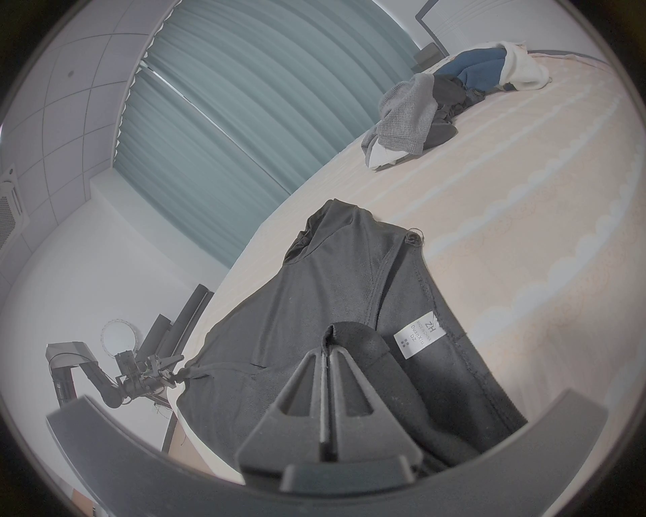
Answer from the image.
Q1. i need the depth for pixel <229, 209>
Give it in m.
A1. Maybe 1.790m.

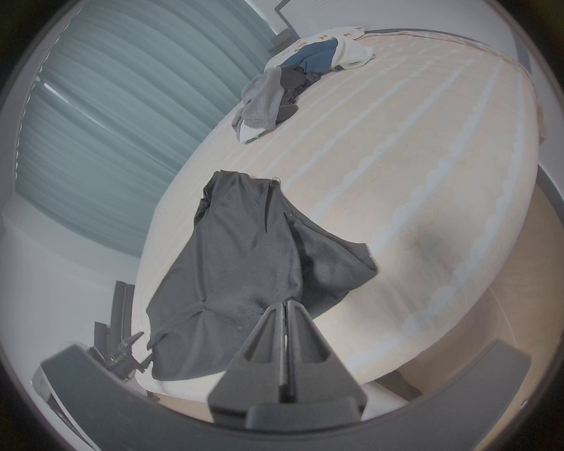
Q2. i need the depth for pixel <368, 296>
Give it in m.
A2. Maybe 0.116m.

